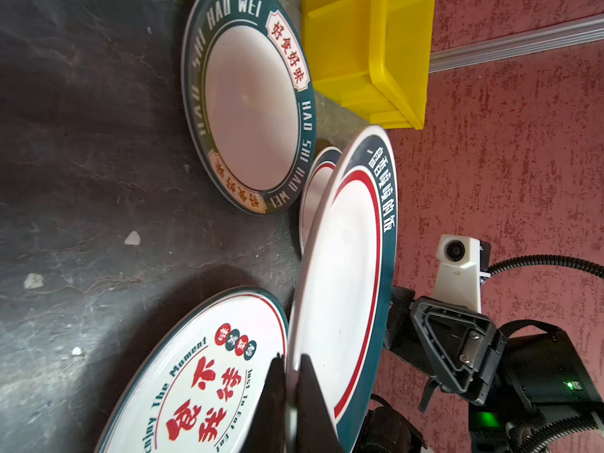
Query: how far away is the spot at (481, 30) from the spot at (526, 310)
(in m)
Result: 0.606
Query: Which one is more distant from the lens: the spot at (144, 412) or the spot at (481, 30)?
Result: spot at (481, 30)
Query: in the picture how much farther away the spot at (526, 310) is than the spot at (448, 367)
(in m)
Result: 0.370
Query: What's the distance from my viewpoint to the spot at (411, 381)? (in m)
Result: 0.679
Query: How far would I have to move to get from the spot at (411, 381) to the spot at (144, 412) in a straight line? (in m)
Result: 0.695
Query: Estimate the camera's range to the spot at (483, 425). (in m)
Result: 0.284
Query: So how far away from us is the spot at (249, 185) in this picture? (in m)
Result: 0.233
